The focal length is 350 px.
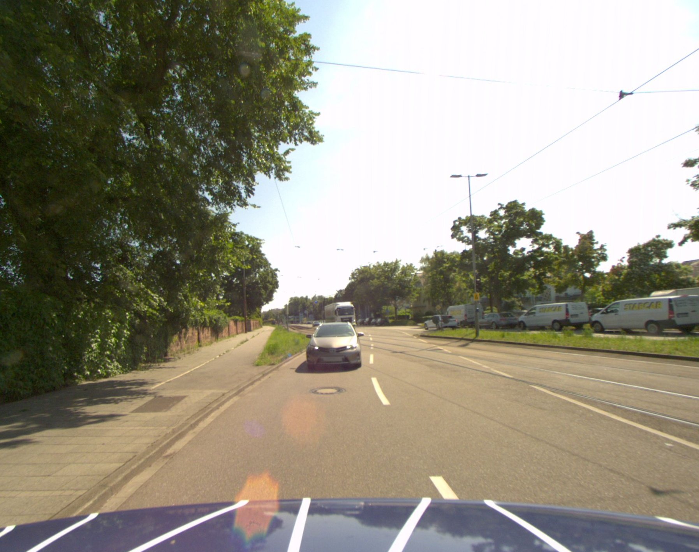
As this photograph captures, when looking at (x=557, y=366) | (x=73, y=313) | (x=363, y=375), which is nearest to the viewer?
(x=73, y=313)

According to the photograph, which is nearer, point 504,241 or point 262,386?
point 262,386

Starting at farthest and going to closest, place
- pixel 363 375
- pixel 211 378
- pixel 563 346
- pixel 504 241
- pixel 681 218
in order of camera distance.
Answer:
1. pixel 504 241
2. pixel 681 218
3. pixel 563 346
4. pixel 363 375
5. pixel 211 378

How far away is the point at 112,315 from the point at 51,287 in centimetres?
276

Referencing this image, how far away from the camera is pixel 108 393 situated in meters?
7.23

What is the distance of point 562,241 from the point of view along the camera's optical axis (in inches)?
1408

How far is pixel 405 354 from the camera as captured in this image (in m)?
15.8

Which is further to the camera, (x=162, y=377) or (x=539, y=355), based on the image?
(x=539, y=355)

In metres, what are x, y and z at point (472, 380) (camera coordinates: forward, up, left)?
(9.21, -2.68, -3.06)

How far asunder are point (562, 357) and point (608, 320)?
40.7 ft

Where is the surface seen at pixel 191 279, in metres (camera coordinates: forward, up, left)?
(8.95, -0.09, 4.19)

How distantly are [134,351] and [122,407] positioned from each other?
7281 millimetres

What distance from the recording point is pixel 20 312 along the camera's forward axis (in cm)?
661

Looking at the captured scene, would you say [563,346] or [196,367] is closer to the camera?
[196,367]

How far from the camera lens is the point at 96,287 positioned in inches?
354

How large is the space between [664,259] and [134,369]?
196 feet

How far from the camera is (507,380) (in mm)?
8995

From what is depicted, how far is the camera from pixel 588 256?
26.6 metres

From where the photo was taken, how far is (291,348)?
1863 centimetres

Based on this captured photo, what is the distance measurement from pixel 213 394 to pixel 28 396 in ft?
12.1

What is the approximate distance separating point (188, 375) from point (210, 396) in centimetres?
359

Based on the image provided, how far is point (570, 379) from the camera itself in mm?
8924

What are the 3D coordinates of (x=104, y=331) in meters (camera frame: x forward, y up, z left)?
(9.18, -1.52, 6.99)
